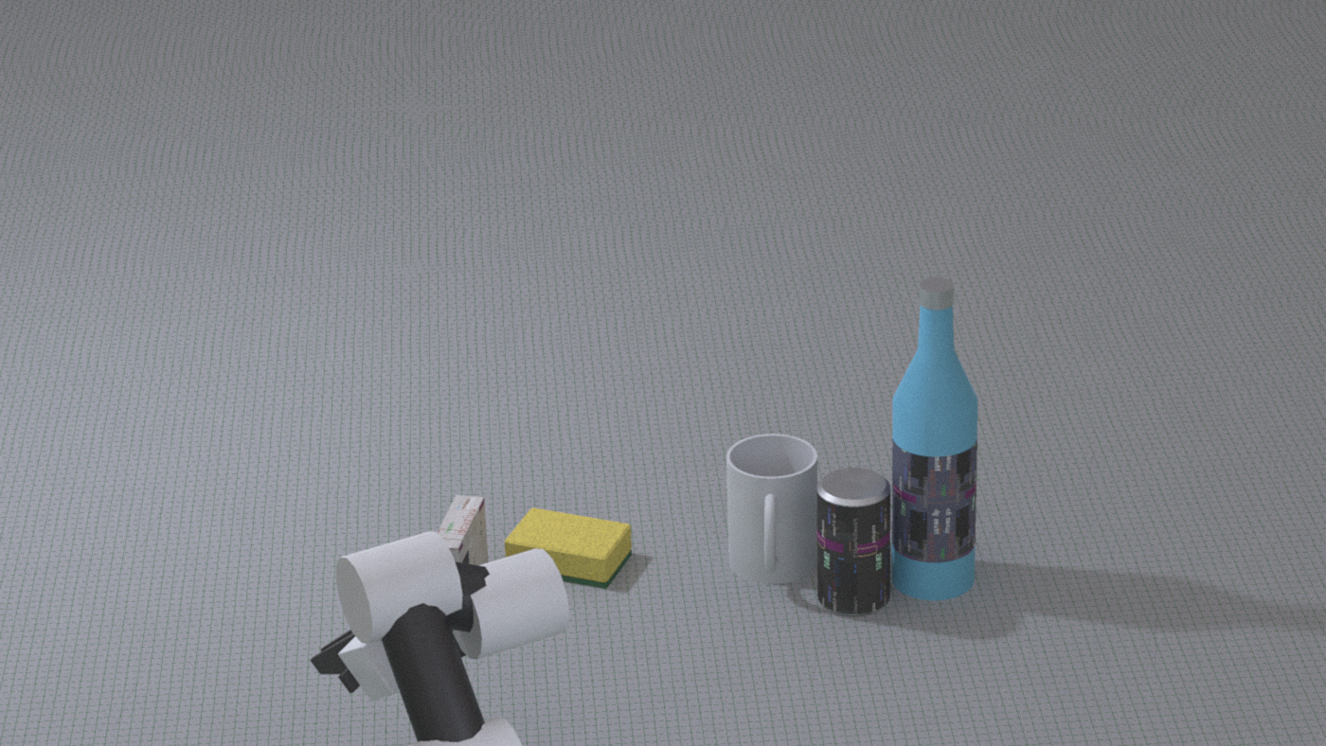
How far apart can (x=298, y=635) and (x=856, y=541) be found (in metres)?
0.510

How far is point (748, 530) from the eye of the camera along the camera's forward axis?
2.873 m

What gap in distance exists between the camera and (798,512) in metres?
2.864

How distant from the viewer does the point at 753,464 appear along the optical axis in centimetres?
292.0

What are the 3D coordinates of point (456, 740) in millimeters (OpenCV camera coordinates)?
(-154, 274, 2345)

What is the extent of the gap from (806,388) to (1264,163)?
773 millimetres

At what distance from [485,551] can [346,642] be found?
14.40 inches

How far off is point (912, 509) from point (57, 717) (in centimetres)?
77.6

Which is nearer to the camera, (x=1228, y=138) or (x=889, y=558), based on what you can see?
(x=889, y=558)

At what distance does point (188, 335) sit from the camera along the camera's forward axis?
3375 mm

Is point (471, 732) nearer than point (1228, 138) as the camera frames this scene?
Yes

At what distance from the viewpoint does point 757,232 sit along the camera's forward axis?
3563mm

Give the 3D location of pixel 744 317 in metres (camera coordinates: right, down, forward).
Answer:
(0.088, -0.059, 3.374)

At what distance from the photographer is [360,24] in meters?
4.173

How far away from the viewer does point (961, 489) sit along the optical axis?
9.225 feet

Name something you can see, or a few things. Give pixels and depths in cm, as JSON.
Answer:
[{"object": "sponge", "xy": [574, 544], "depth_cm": 289.7}, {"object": "bottle", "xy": [934, 460], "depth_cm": 279.0}]

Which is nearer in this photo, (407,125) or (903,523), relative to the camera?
(903,523)

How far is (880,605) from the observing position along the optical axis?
2.837 m
